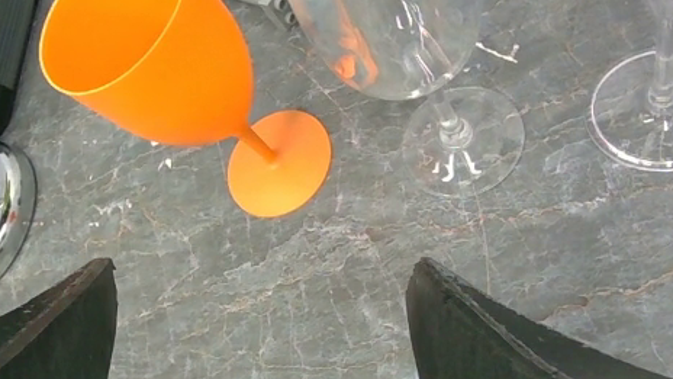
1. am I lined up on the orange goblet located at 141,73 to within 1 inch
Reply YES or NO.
NO
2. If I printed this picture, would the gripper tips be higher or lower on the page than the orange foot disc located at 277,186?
lower
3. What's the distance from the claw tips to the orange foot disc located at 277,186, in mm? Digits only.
250
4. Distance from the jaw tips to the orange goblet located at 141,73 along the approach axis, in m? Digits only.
0.119
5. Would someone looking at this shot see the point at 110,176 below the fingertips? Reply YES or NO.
NO
